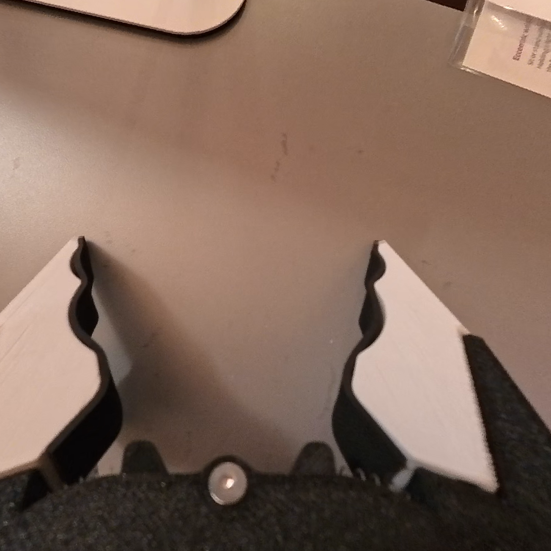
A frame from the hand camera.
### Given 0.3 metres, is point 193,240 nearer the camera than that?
Yes.

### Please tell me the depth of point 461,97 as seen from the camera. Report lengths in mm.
172 millimetres.

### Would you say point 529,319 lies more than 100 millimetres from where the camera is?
Yes.

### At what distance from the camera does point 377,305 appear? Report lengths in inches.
4.0 inches.

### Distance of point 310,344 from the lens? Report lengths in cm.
14.5 centimetres.

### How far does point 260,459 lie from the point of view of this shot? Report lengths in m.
0.135 metres.

